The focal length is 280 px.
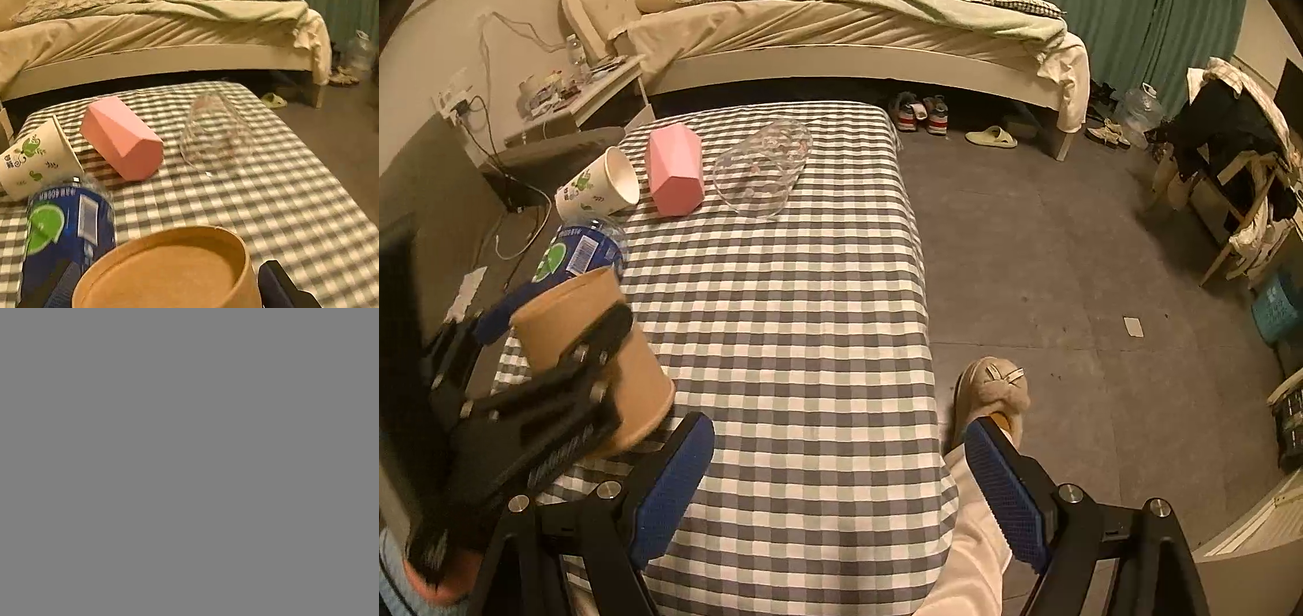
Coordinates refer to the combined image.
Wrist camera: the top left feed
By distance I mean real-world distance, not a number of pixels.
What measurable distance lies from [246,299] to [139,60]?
1.344 m

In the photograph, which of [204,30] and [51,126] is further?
[204,30]

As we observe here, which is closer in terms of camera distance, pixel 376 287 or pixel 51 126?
pixel 376 287

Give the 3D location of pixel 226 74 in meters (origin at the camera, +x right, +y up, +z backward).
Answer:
(0.235, 0.505, -1.693)

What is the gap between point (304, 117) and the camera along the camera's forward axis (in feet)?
5.051

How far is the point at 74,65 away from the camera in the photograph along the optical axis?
4.041 ft

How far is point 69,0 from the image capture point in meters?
1.229

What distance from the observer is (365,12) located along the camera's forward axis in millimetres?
2639

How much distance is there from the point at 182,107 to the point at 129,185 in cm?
18.8

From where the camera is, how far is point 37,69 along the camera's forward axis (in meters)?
1.196

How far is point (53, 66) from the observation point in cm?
120.9

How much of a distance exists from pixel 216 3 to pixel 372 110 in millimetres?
1350

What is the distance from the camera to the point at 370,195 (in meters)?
1.012

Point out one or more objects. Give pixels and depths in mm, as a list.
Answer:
- blue plastic bottle [70, 225]: 157 mm

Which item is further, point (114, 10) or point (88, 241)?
point (114, 10)

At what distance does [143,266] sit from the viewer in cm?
10.3

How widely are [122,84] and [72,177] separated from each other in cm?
136.1

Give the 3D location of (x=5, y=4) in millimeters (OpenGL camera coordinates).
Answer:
(-1315, 1182, -1532)
